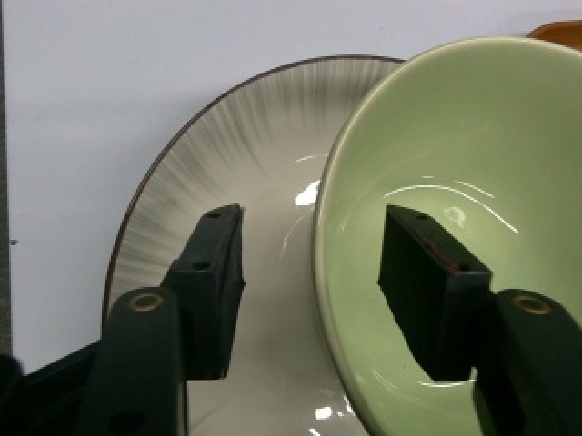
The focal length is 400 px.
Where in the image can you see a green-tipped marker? not in the image
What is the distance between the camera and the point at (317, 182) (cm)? about 16.3 cm
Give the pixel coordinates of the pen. not visible
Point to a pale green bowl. (508, 198)
